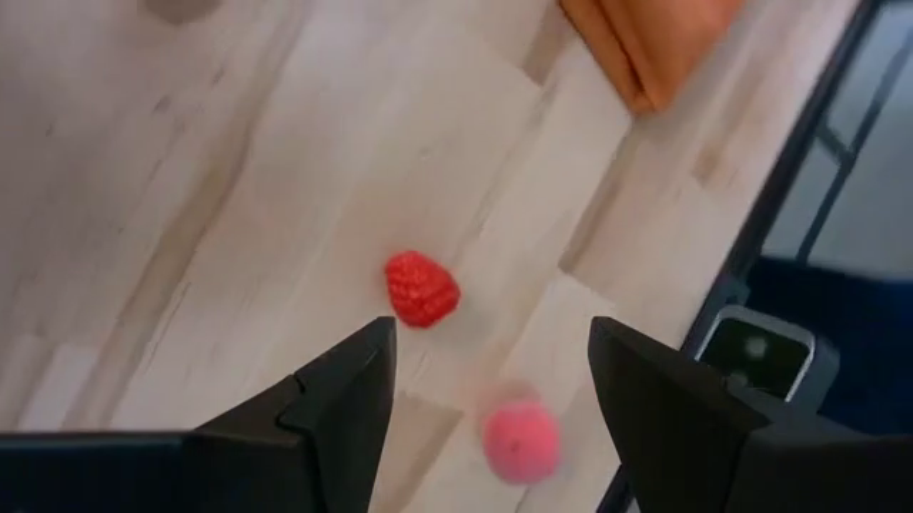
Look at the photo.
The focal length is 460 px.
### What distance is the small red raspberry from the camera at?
15.5 cm

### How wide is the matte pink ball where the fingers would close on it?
3.0 cm

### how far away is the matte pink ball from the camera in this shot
18.0 cm

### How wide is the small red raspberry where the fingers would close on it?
2.1 cm

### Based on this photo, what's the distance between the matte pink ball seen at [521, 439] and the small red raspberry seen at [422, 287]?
7.5 cm

